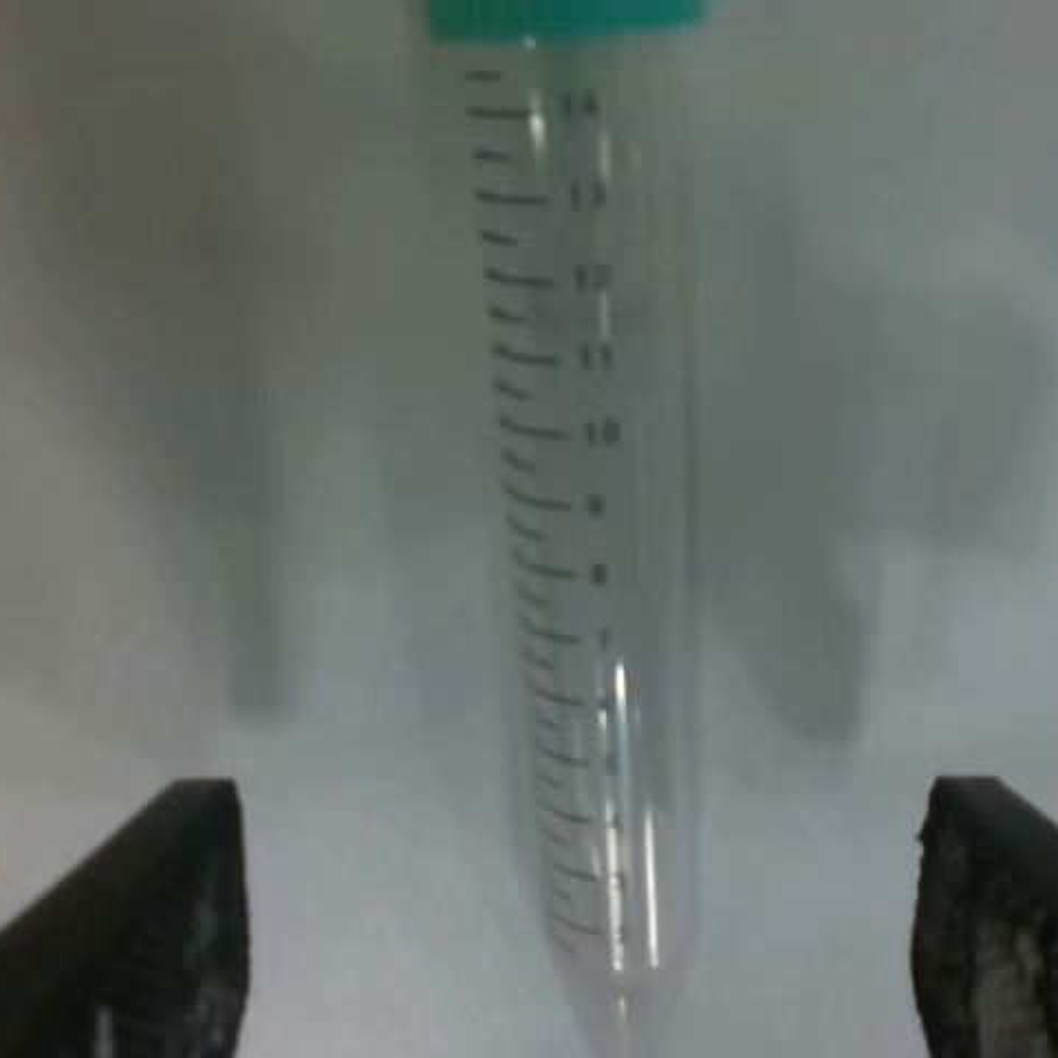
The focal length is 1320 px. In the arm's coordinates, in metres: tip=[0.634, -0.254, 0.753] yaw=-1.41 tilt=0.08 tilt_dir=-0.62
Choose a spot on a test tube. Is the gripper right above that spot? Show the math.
Test tube: at (580, 554)
Spot straight below the gripper: (558, 734)
Gap right in the image ≈ 0.002 m
Gap up in the image ≈ 0.021 m
Image right, in the arm's axes = (cos(yaw), sin(yaw)) = (cos(-1.41), sin(-1.41)) = (0.160, -0.987)
Image up, in the arm's axes = (-sin(yaw), cos(yaw)) = (0.987, 0.160)
Move = gap right × image right + gap up × image up = 0.002 × (0.160, -0.987) + 0.021 × (0.987, 0.160) = (0.021, 0.001) m
Target = tip + move = (0.634, -0.254) + (0.021, 0.001) = (0.655, -0.253) m
Distance to move = √(0.021² + 0.001²) = 0.021 m
Lined up (within 0.02 m)? 0.021 ≥ 0.02, so no
